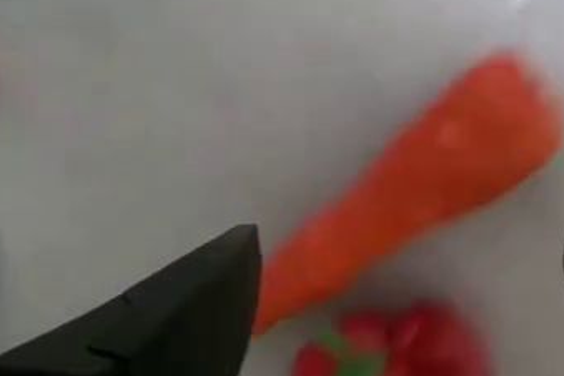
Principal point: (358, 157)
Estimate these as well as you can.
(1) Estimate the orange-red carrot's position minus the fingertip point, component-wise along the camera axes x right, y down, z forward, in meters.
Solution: (0.025, -0.023, 0.050)
